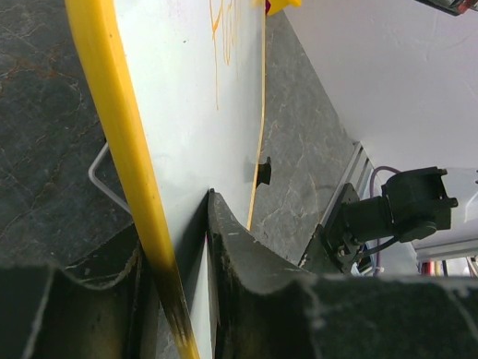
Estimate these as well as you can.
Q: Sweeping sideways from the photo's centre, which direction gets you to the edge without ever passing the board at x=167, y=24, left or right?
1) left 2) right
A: 2)
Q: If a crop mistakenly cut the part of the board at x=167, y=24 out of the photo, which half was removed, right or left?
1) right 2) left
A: 2)
